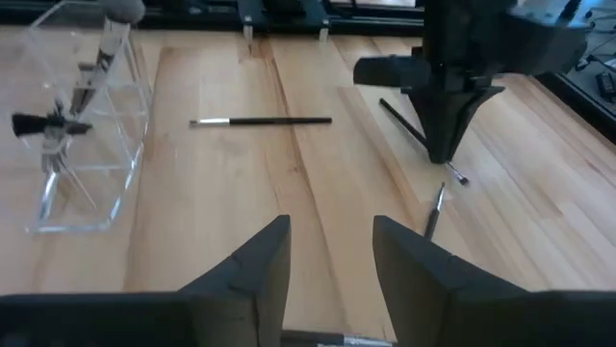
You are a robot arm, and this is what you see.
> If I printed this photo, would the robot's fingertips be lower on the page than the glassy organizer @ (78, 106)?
yes
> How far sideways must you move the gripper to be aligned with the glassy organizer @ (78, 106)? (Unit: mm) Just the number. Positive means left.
160
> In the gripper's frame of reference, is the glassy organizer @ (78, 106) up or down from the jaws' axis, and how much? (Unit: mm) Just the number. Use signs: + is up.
27
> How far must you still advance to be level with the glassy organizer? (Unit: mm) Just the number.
110
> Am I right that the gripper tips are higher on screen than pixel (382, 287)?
yes
